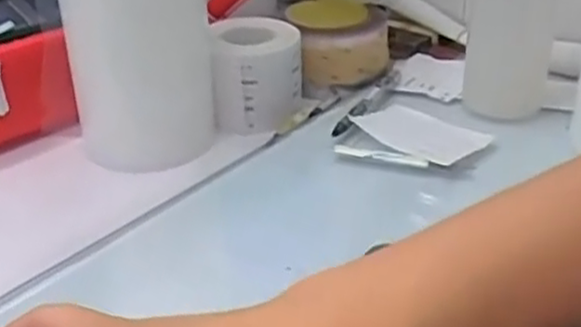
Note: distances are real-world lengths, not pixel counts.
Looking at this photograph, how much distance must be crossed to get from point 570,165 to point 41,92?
0.448 metres

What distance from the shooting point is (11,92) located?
588 mm

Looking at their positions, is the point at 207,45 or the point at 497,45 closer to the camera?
the point at 207,45

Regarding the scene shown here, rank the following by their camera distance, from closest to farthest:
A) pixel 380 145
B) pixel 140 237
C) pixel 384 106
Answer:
pixel 140 237 < pixel 380 145 < pixel 384 106

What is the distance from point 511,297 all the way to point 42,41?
452mm

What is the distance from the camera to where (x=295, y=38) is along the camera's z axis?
2.168 feet

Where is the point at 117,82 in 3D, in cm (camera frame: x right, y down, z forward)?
(-14.4, -6.8, 59.2)

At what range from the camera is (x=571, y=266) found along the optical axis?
0.274m

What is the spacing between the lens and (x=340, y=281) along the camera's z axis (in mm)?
245

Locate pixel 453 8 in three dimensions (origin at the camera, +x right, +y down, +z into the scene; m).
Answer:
(0.172, -0.164, 0.768)

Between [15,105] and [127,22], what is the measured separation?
0.122 m

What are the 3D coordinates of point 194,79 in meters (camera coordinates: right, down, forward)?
(-0.082, -0.072, 0.615)

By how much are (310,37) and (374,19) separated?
0.291 feet

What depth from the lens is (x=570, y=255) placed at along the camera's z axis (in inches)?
10.82

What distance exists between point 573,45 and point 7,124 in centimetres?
52.0

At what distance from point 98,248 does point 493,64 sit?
446mm

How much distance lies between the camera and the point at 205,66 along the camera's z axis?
61.9 centimetres

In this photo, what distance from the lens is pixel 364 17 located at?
724 millimetres

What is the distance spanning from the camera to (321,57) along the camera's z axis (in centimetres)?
67.5

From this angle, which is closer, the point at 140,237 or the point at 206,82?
the point at 140,237

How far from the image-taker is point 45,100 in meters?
0.609

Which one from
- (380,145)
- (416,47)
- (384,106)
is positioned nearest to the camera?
(380,145)

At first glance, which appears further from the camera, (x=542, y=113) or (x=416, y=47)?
(x=416, y=47)
